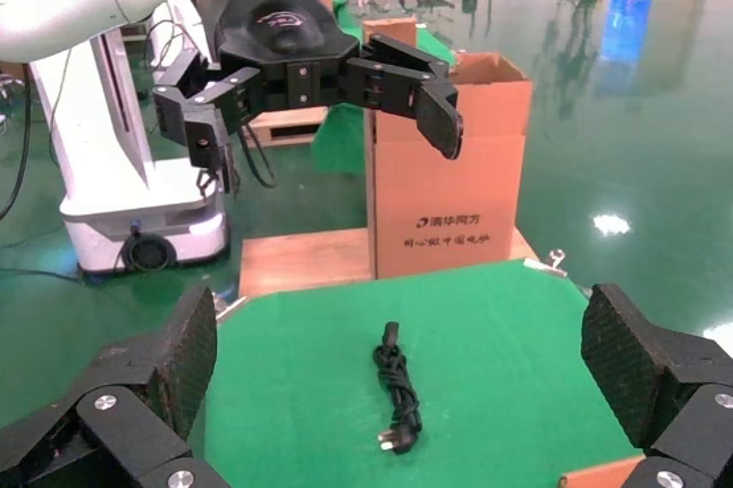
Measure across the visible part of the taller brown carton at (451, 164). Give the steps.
Physical size ≈ 37.7 cm
Endpoints: (371, 167), (522, 162)
Size in the image = sqrt((522 - 371)^2 + (167 - 162)^2) = 151 px
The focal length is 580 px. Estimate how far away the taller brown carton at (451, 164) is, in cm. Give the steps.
Distance = focal length * physical size / size in the image = 580 * 37.7 / 151 = 144.8 cm
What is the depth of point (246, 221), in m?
2.419
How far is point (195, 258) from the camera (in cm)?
217.2
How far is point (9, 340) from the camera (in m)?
1.901
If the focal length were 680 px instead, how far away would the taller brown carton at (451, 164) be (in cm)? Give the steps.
Distance = focal length * physical size / size in the image = 680 * 37.7 / 151 = 169.8 cm
